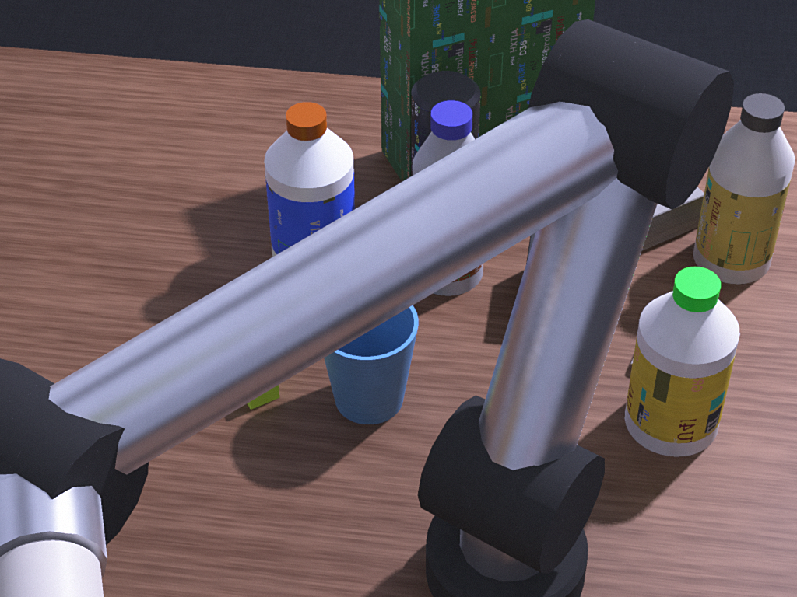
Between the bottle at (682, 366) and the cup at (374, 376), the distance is 21 centimeters.
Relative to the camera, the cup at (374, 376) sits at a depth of 105 centimeters.
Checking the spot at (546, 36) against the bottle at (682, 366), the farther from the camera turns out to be the spot at (546, 36).
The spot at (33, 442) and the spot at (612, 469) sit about 46 centimeters from each other.
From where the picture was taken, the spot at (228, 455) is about 108 centimeters away.
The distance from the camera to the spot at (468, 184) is 81 centimeters.
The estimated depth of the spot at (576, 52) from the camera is 83 centimeters.
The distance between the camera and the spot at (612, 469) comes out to 107 centimeters.
